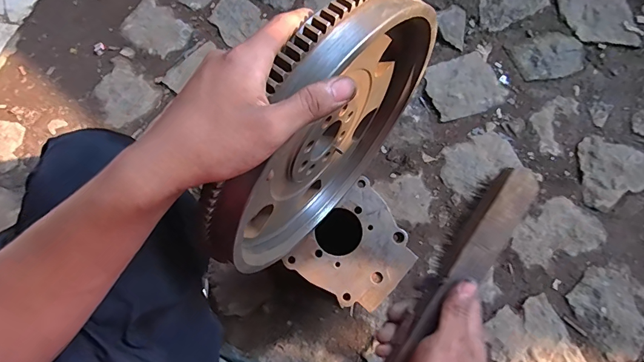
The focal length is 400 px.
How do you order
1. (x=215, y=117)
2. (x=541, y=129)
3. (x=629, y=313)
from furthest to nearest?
(x=541, y=129) → (x=629, y=313) → (x=215, y=117)

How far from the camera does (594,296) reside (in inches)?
31.70

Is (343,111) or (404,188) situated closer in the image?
(343,111)

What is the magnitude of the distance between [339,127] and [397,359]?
0.234 metres

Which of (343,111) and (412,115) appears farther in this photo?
(412,115)

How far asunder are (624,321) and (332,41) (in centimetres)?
84.2

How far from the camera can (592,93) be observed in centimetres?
92.5

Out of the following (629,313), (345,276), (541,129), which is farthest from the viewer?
(541,129)

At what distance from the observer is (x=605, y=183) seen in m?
0.863

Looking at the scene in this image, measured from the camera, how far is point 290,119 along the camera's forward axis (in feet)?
0.786

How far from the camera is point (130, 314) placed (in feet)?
1.078

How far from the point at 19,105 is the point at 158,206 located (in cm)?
88.4

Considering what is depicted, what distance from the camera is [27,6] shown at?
3.107ft

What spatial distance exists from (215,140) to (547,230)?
2.696 ft

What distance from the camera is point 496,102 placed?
91.4 centimetres

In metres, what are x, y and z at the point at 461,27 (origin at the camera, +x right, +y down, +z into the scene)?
(0.329, -0.365, 0.953)

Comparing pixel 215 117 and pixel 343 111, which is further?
pixel 343 111

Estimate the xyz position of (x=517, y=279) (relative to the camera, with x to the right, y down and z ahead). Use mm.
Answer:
(385, 195, 821)

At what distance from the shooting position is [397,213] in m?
0.842

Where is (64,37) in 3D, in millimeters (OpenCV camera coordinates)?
(-627, -348, 920)

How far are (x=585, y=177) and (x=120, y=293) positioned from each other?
91.0cm

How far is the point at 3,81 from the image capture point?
0.877 m

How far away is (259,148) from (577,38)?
1001 mm
